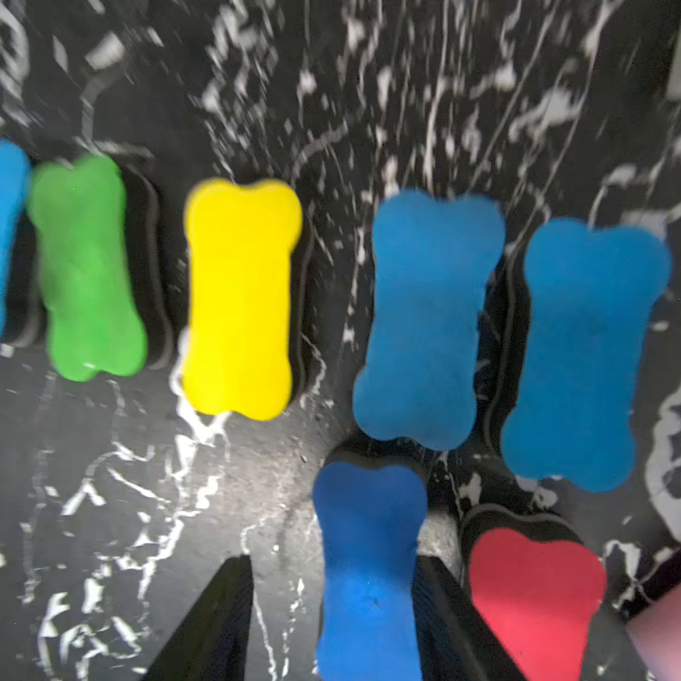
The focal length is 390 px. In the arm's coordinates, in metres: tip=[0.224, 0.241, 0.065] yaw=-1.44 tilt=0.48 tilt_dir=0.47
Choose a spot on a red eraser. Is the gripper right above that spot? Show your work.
Red eraser: at (532, 603)
Where the gripper would land: (348, 537)
Gap right in the image ≈ 0.055 m
Gap up in the image ≈ -0.019 m
Image right, in the arm's axes = (cos(yaw), sin(yaw)) = (cos(-1.44), sin(-1.44)) = (0.130, -0.991)
Image up, in the arm's axes = (-sin(yaw), cos(yaw)) = (0.991, 0.130)
Move = gap right × image right + gap up × image up = 0.055 × (0.130, -0.991) + (-0.019) × (0.991, 0.130) = (-0.012, -0.057) m
Goal = tip + move = (0.224, 0.241) + (-0.012, -0.057) = (0.212, 0.184) m
Length of the move = √((-0.012)² + (-0.057)²) = 0.058 m
Lined up (within 0.02 m)? 0.058 ≥ 0.02, so no
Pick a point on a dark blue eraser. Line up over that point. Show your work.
Dark blue eraser: at (369, 580)
Where the gripper would land: (348, 537)
Gap right in the image ≈ 0.006 m
Gap up in the image ≈ -0.013 m
Image right, in the arm's axes = (cos(yaw), sin(yaw)) = (cos(-1.44), sin(-1.44)) = (0.130, -0.991)
Image up, in the arm's axes = (-sin(yaw), cos(yaw)) = (0.991, 0.130)
Move = gap right × image right + gap up × image up = 0.006 × (0.130, -0.991) + (-0.013) × (0.991, 0.130) = (-0.012, -0.008) m
Goal = tip + move = (0.224, 0.241) + (-0.012, -0.008) = (0.212, 0.233) m
Length of the move = √((-0.012)² + (-0.008)²) = 0.014 m
Lined up to begin with (within 0.02 m)? 0.014 < 0.02, so yes
